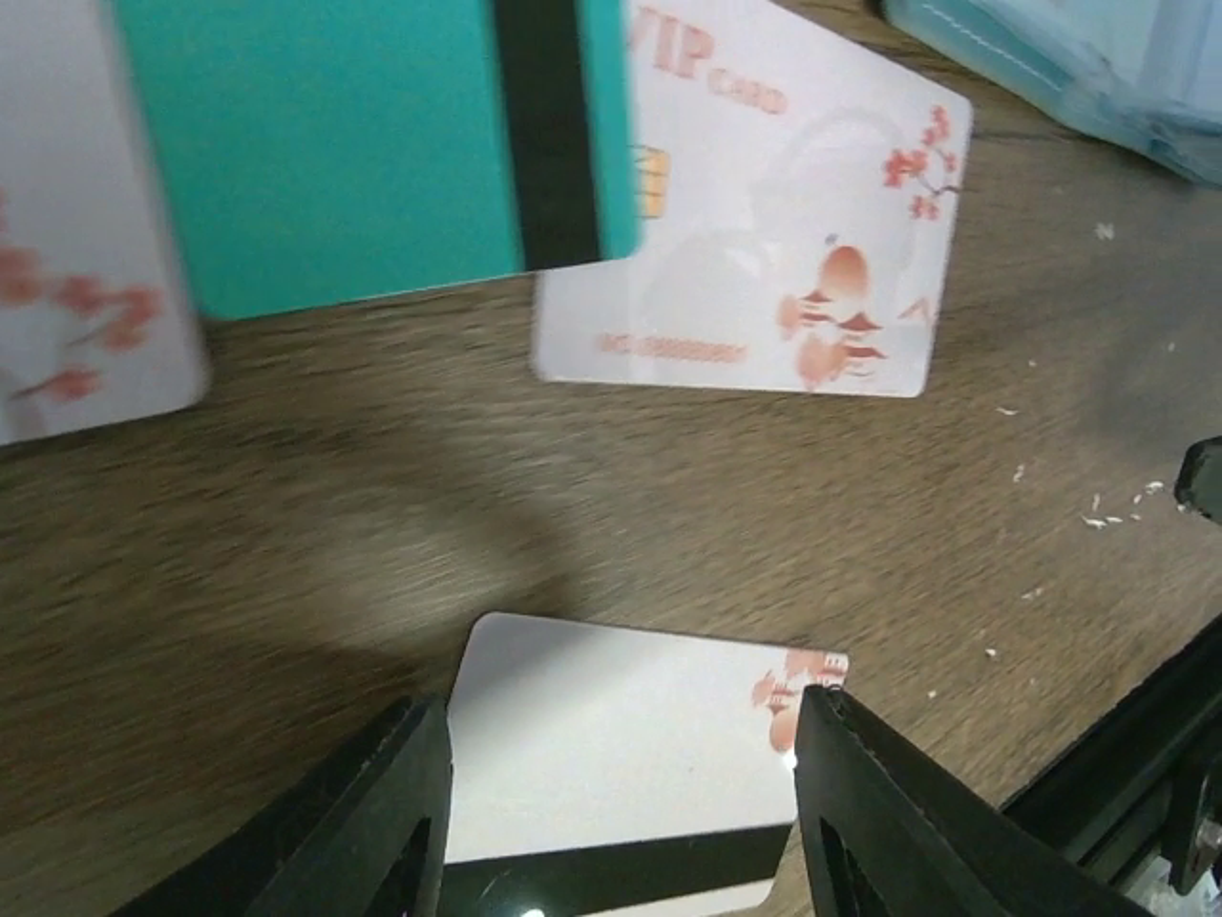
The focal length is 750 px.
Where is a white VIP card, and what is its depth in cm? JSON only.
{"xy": [799, 161], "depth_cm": 11.3}
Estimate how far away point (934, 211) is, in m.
0.135
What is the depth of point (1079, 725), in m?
0.235
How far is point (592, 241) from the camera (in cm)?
9.5
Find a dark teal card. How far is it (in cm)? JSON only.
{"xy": [354, 148], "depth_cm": 7.6}
